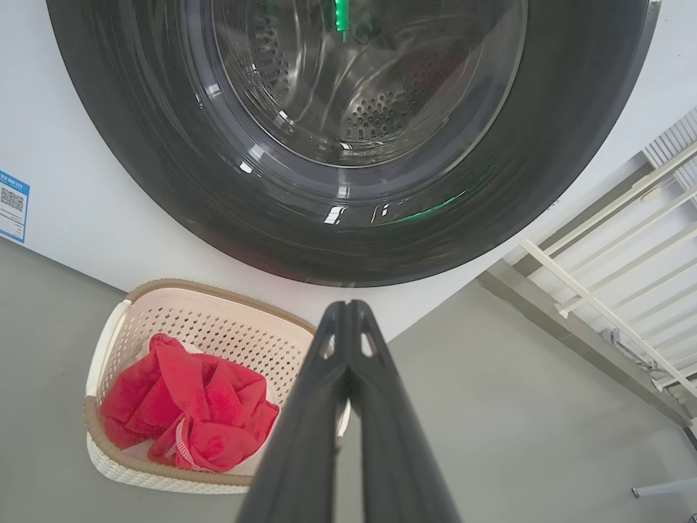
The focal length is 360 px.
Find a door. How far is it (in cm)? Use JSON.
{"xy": [209, 195], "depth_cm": 39.2}
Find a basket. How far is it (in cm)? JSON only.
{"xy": [202, 319], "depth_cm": 48.8}
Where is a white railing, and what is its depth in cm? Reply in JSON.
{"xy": [681, 240], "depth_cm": 143.5}
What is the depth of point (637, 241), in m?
1.479
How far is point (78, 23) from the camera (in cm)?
27.3
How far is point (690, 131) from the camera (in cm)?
115.8
